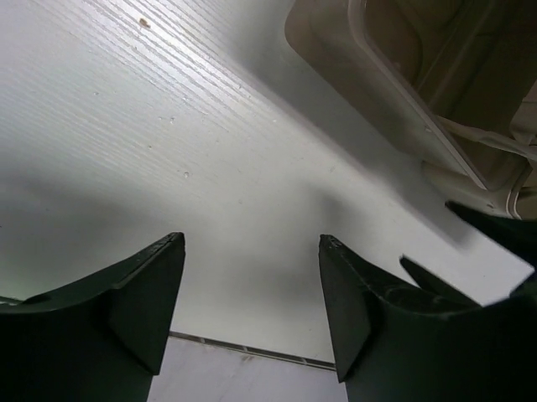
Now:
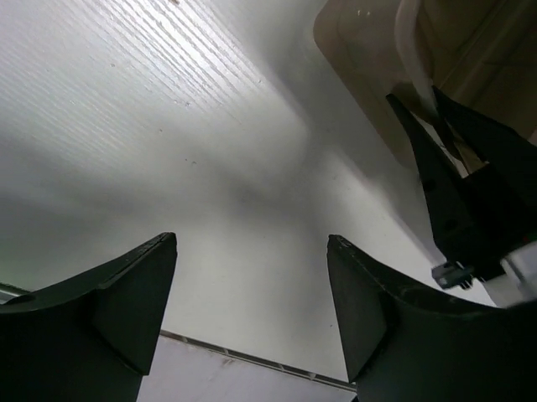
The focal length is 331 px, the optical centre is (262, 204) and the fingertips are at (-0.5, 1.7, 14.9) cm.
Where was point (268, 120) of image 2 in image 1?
[255, 123]
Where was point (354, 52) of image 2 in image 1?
[330, 47]
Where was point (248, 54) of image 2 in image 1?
[225, 62]
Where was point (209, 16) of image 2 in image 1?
[180, 33]
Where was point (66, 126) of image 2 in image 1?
[61, 153]
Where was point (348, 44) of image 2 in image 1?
[323, 41]
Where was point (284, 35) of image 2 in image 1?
[258, 39]
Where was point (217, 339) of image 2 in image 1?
[233, 338]
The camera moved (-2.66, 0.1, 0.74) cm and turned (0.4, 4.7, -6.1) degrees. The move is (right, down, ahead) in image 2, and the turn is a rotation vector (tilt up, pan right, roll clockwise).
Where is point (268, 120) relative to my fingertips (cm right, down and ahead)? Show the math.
Same point in image 1: (255, 123)
Lens distortion: small
Corrected for the turn = (255, 123) rotated by (-0.4, -4.7, 6.1) degrees = (236, 123)
Disparity in x = 236 - 268 = -32 px
Pixels from centre = 236 - 262 = -26 px
Depth = (focal length · move right - pixels from centre · move ahead) / disparity = (331 · (-2.66) - (-26) · 0.74) / (-32) = (-880.46 - (-19.24)) / (-32) = -861.22 / (-32) = 26.9 cm
Right of the camera = (x - centre x) · depth / focal length = (268 - 262) · 26.9 / 331 = 0.5 cm
Down from the camera = (y - centre y) · depth / focal length = (120 - 204) · 26.9 / 331 = -6.8 cm
From the fingertips = (right, down, depth) - fingertips = (0.5, -6.8, 26.9) - (-0.5, 1.7, 14.9) = (1.0, -8.5, 12.0) cm
Between the fingers? no
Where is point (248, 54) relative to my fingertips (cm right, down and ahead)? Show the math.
Same point in image 1: (225, 62)
Lens distortion: small
Corrected for the turn = (225, 62) rotated by (-0.4, -4.7, 6.1) degrees = (213, 59)
Disparity in x = 213 - 248 = -35 px
Pixels from centre = 213 - 262 = -49 px
Depth = (focal length · move right - pixels from centre · move ahead) / disparity = (331 · (-2.66) - (-49) · 0.74) / (-35) = (-880.46 - (-36.26)) / (-35) = -844.2 / (-35) = 24.1 cm
Right of the camera ≈ -1.0 cm
Down from the camera ≈ -11.1 cm
From the fingertips = (right, down, depth) - fingertips = (-1.0, -11.1, 24.1) - (-0.5, 1.7, 14.9) = (-0.5, -12.8, 9.2) cm
Between the fingers? no
